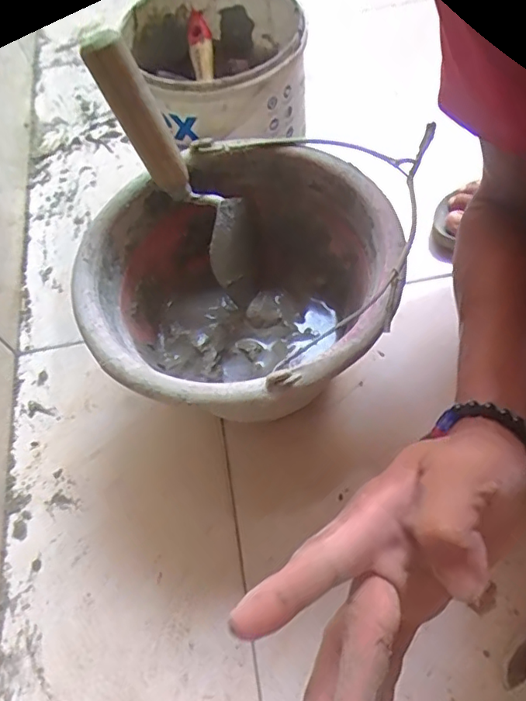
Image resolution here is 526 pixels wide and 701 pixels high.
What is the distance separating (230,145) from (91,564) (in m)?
0.372

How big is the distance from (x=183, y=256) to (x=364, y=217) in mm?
180

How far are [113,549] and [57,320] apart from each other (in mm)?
256

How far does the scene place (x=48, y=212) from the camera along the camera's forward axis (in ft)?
2.220

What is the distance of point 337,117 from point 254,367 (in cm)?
29.9

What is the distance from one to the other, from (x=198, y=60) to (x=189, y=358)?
1.019 feet

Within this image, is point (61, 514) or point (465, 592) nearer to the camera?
point (465, 592)

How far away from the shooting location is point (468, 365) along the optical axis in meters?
0.323

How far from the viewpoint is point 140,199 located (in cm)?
47.3

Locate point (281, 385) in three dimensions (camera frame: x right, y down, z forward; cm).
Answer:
(1.2, 2.3, 36.8)

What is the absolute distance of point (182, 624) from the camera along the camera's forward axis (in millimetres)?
444

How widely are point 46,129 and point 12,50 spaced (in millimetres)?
105

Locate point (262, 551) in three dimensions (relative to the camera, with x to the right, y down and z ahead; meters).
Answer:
(0.000, 0.172, 0.478)

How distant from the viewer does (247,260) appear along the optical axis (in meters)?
0.522

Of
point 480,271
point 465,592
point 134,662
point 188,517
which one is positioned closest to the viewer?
point 465,592

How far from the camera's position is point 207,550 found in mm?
473

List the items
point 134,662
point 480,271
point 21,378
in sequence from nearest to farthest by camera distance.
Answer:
point 480,271 < point 134,662 < point 21,378

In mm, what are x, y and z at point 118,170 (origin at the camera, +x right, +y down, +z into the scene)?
(-181, -226, 703)

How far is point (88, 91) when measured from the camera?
2.545 feet

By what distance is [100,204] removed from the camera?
0.686 m

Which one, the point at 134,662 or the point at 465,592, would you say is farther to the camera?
the point at 134,662

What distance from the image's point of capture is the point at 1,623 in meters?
0.455

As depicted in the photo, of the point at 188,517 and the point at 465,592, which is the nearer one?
the point at 465,592
